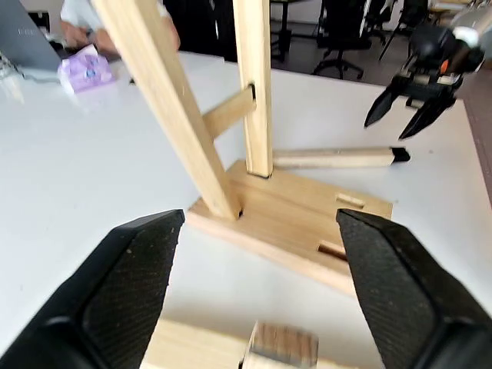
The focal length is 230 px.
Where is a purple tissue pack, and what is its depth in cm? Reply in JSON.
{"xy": [86, 71], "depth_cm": 63.2}
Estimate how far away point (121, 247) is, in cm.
6.2
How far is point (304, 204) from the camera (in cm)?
30.1
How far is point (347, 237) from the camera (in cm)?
8.6
